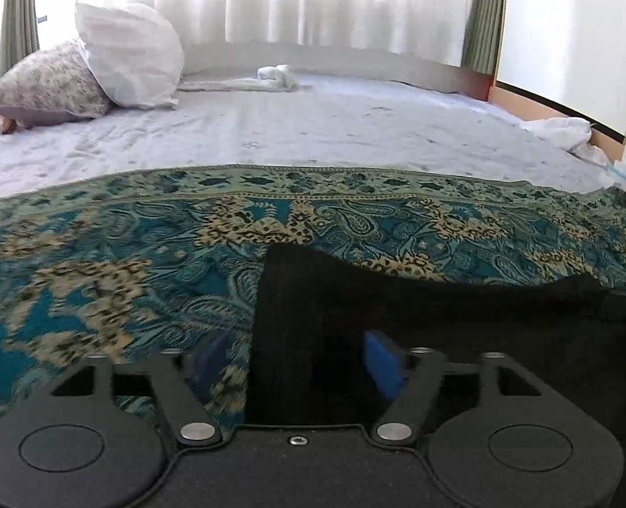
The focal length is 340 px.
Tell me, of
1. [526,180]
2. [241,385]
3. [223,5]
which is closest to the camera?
[241,385]

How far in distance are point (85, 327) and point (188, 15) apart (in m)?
1.418

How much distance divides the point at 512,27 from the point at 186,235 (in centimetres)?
164.4

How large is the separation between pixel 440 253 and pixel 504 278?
0.065 m

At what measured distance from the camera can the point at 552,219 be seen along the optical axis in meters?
0.389

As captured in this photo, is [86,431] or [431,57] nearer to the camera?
[86,431]

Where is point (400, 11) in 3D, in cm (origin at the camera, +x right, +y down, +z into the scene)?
(41.4, -110.3, 120.0)

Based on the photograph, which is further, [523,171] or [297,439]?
[523,171]

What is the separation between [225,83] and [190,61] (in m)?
0.437

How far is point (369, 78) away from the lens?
1.353 metres

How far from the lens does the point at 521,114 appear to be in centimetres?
116.8

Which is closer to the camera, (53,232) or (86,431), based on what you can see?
(86,431)

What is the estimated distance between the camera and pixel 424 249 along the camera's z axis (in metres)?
0.294

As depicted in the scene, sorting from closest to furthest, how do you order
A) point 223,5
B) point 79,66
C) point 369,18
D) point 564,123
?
point 79,66
point 564,123
point 223,5
point 369,18

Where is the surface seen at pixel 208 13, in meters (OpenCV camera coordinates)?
(-0.421, -1.001, 1.081)

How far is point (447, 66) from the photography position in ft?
4.517

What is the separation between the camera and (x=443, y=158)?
1.735 ft

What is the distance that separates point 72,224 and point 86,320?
0.473ft

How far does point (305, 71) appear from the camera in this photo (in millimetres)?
1305

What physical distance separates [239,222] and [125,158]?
263 mm

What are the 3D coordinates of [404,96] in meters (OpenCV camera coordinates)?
(0.326, -0.551, 1.055)

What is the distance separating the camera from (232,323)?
0.204 meters

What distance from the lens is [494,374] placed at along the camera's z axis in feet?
0.265
